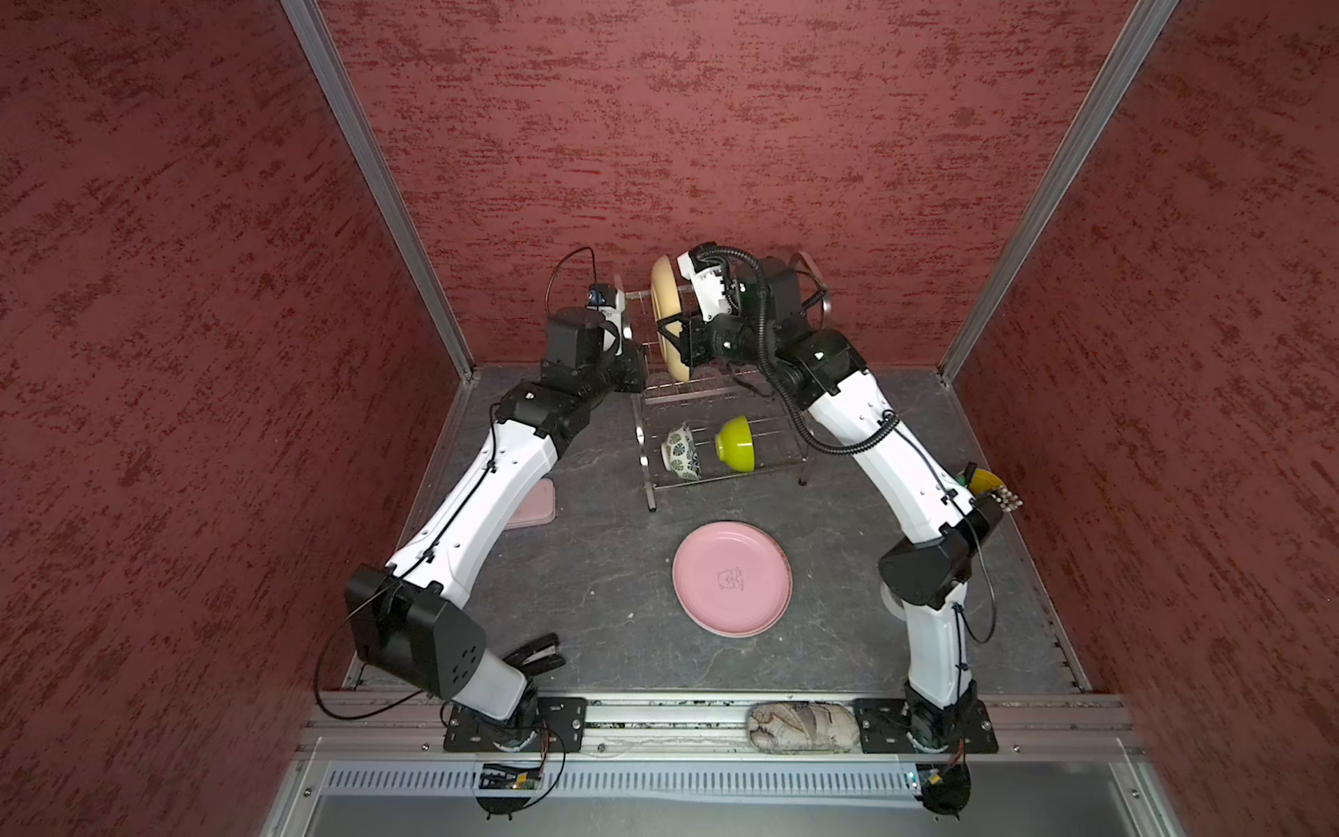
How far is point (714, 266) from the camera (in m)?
0.616
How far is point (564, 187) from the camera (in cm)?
91.5
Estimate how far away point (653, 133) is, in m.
0.838
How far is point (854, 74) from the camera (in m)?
0.773
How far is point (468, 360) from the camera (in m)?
1.249
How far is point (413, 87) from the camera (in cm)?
79.6
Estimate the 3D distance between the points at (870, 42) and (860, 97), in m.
0.072
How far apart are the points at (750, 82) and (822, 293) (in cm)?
42.9
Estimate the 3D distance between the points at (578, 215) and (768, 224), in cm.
36.2
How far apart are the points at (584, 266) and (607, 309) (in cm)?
43.3
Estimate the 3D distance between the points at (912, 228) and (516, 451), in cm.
86.4
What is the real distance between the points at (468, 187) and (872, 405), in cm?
82.0
